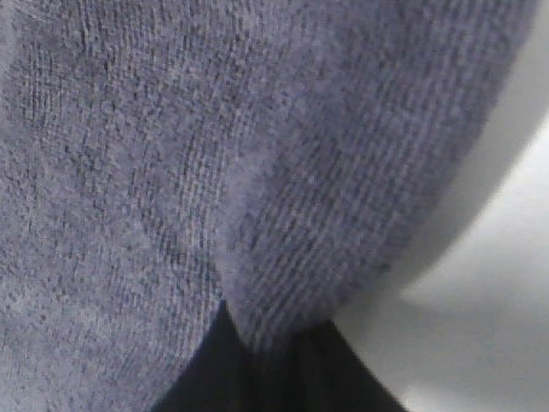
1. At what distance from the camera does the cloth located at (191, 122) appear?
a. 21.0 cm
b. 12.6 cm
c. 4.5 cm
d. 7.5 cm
b. 12.6 cm
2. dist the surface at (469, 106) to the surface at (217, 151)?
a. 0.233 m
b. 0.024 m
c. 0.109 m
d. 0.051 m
d. 0.051 m
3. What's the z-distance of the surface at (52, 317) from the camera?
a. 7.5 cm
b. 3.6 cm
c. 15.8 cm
c. 15.8 cm
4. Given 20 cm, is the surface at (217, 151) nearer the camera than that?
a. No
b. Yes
b. Yes
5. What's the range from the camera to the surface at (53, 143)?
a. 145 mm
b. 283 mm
a. 145 mm
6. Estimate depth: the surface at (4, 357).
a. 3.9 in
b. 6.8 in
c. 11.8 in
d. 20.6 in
b. 6.8 in
